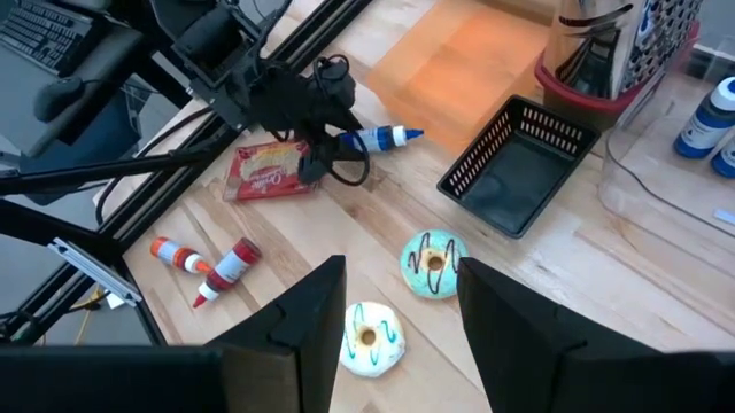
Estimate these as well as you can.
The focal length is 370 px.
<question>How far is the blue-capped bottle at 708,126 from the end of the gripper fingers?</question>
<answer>About 42.1 cm.</answer>
